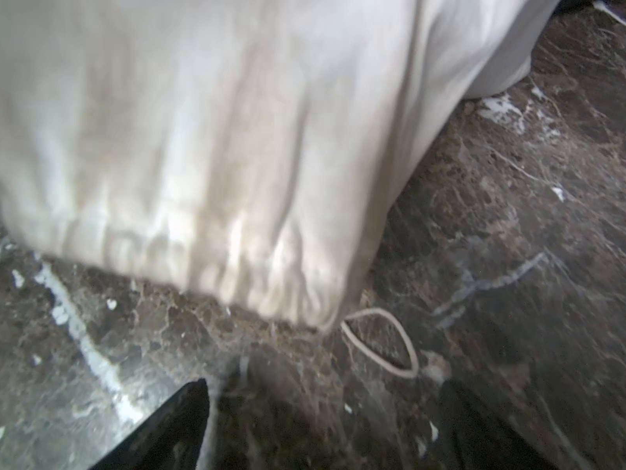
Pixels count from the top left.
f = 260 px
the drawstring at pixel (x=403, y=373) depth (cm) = 11.5
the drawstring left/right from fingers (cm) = 3.6 right
